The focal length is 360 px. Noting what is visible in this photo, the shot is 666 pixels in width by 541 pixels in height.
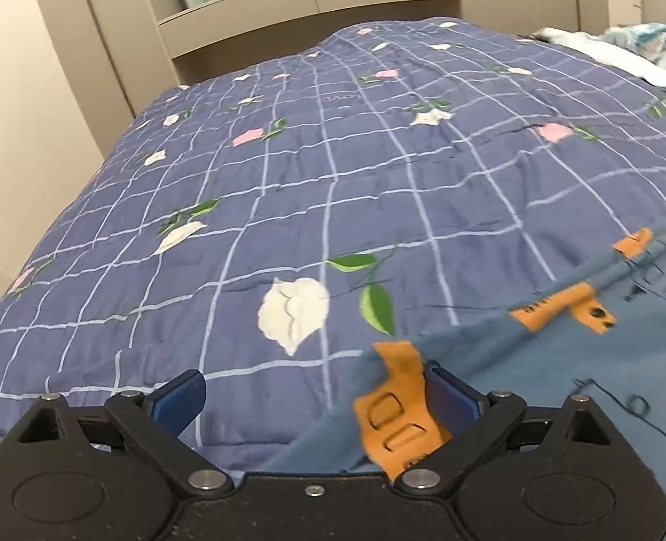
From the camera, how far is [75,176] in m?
1.312

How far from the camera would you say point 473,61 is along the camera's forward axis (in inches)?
20.33

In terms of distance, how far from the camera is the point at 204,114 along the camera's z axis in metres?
0.621

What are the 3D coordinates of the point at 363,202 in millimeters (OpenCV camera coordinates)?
(23, -51, 270)

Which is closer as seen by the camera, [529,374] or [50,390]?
[529,374]

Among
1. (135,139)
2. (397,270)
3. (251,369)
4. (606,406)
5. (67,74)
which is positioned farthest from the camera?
(67,74)

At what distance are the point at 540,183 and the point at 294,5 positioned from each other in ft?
4.955

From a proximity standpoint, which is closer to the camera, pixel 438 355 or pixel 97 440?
pixel 97 440

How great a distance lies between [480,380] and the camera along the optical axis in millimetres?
143

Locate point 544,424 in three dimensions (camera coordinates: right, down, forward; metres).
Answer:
(0.057, 0.040, 0.079)

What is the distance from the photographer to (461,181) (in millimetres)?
270

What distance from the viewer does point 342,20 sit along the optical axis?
4.576 feet

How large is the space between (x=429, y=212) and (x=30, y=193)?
147.7 cm

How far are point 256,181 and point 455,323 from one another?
0.234 meters

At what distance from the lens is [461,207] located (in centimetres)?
24.4

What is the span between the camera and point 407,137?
349mm

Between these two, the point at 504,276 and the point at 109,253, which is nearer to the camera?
the point at 504,276

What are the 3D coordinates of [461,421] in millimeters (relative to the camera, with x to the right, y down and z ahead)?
(42, 48, 106)

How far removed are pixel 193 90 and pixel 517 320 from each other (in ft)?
3.437

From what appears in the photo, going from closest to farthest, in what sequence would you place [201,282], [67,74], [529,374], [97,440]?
[97,440], [529,374], [201,282], [67,74]

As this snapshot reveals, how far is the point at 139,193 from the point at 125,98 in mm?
1436

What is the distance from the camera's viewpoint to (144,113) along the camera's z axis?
85.8 cm

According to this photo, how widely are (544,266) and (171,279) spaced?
9.72 inches
